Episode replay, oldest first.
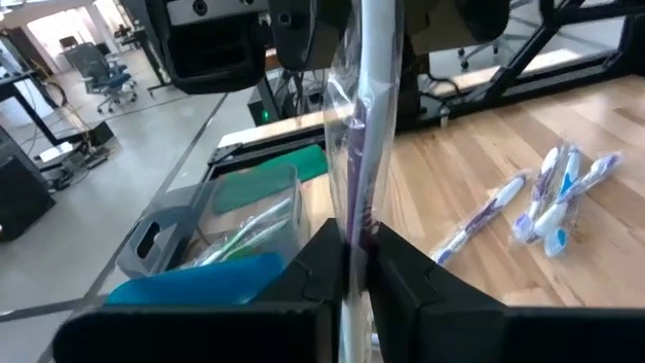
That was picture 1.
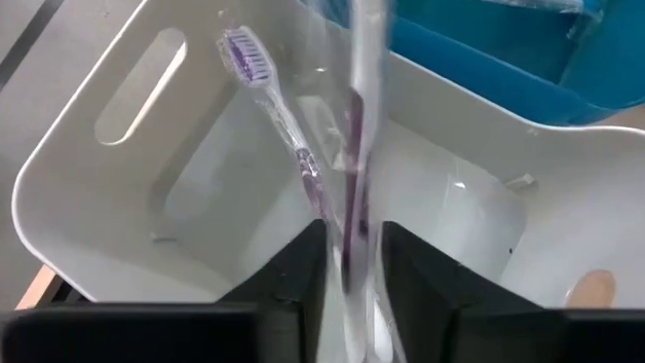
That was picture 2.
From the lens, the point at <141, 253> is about 0.16 m away.
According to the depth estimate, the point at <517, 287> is 0.16 m from the camera.
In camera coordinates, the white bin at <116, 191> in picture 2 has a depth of 0.15 m.
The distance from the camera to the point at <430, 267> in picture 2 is 0.07 m.
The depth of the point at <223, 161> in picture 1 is 0.65 m.
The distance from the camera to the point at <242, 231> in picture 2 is 0.19 m.
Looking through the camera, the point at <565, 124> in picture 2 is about 0.13 m away.
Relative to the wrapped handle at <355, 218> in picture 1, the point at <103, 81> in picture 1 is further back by 4.36 m.
